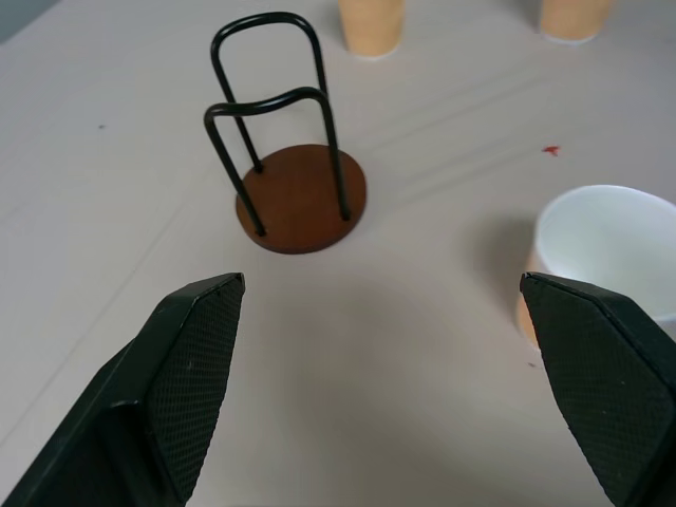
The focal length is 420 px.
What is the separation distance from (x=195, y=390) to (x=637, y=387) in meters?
0.072

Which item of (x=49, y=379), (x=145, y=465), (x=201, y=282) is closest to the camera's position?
(x=145, y=465)

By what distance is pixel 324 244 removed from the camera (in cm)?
30.3

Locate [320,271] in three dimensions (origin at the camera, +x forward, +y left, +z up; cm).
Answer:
(29.5, 1.3, -1.2)

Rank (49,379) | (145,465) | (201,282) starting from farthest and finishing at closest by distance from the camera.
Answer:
(49,379) > (201,282) > (145,465)

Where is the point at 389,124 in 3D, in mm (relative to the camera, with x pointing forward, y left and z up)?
(360, -44, 114)

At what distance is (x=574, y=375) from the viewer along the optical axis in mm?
81

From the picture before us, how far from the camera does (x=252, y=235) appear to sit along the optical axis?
12.41 inches

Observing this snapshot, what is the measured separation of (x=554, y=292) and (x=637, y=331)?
0.022 m

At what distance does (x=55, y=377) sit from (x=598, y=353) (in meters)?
0.332

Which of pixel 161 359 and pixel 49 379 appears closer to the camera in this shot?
pixel 161 359

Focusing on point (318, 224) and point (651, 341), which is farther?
point (318, 224)

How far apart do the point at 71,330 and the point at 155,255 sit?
3.17 inches

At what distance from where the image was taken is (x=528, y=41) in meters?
0.389

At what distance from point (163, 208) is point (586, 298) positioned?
1.107 feet

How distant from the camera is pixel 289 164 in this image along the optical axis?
0.346 m

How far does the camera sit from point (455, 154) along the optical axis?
1.092ft

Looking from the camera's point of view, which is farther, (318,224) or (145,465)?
(318,224)

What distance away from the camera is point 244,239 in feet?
1.052

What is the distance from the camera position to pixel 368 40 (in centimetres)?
39.7

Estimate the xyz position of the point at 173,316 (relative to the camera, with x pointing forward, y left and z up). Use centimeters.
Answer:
(7.3, 2.9, -1.1)

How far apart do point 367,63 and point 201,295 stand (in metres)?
0.385

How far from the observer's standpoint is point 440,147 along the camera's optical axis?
13.35 inches
